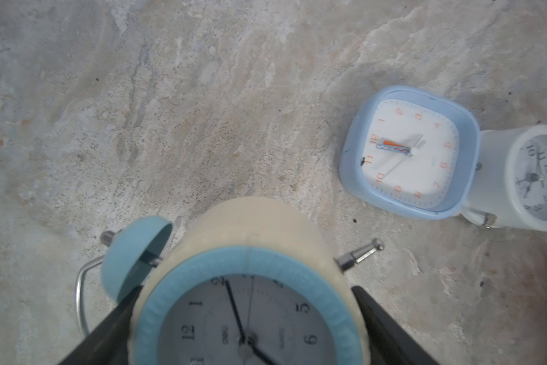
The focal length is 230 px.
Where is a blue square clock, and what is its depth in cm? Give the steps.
Position in the image: (412, 143)
Edges: (391, 211), (431, 94)
Span in pixels = sqrt((431 - 391)^2 + (211 - 94)^2) = 124 px
Real span ≈ 9.2 cm
Depth = focal length * real span / span in pixels = 230 * 9.2 / 124 = 17.1 cm
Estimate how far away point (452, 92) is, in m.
0.224
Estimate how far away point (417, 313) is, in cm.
21.2
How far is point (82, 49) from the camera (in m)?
0.191
